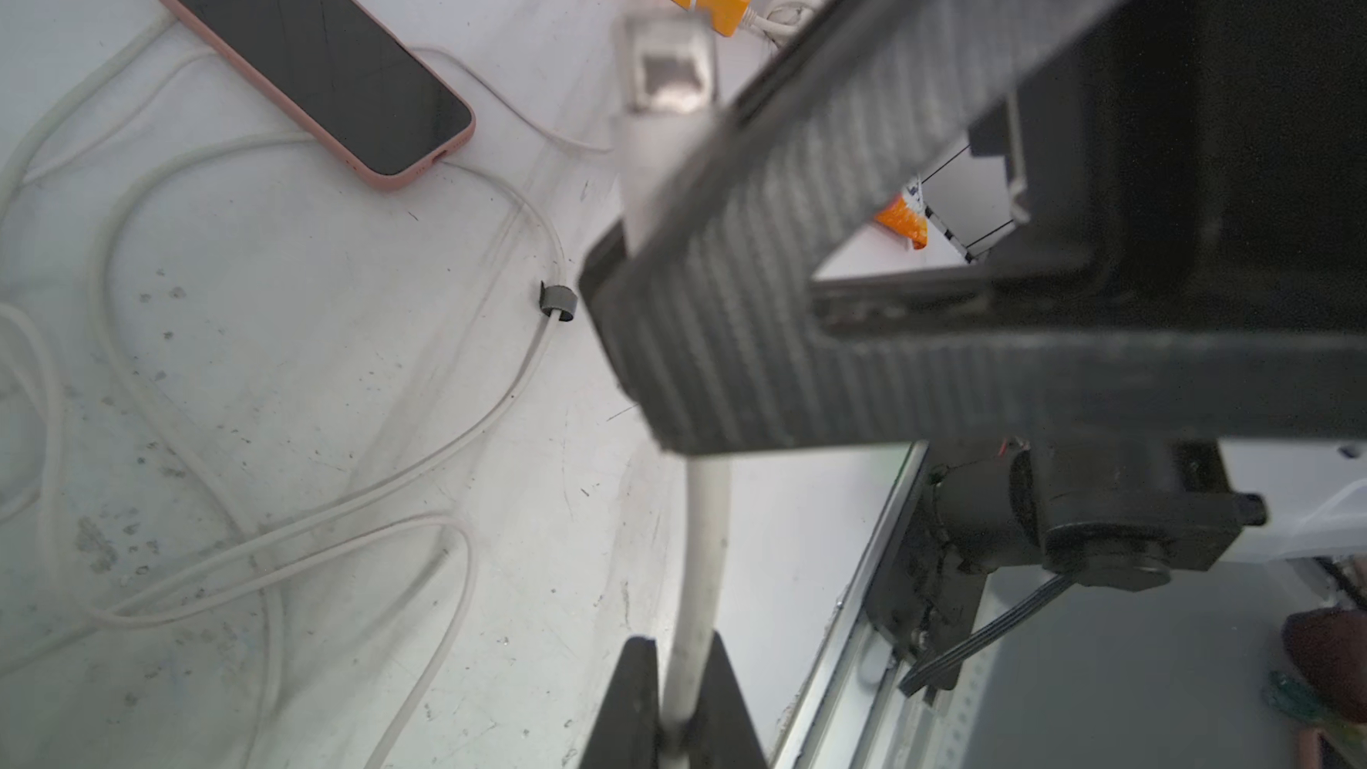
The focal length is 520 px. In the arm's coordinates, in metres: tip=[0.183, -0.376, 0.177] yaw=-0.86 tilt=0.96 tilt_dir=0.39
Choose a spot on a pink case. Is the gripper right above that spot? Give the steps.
Pink case: pixel (388, 182)
Where the gripper would land: (503, 627)
Offset right in the picture: about -0.082 m
Offset up in the picture: about 0.192 m
Picture right, in the arm's axes = (cos(yaw), sin(yaw)) = (cos(-0.86), sin(-0.86)) = (0.652, -0.758)
Picture up, in the arm's axes = (-sin(yaw), cos(yaw)) = (0.758, 0.652)
Move = offset right * picture right + offset up * picture up = -0.082 * (0.652, -0.758) + 0.192 * (0.758, 0.652) = (0.092, 0.187) m
New position = tip + move = (0.183, -0.376) + (0.092, 0.187) = (0.275, -0.189) m
Length of the move = sqrt(0.092^2 + 0.187^2) = 0.208 m
Lined up (within 0.02 m)? 0.208 >= 0.02, so no
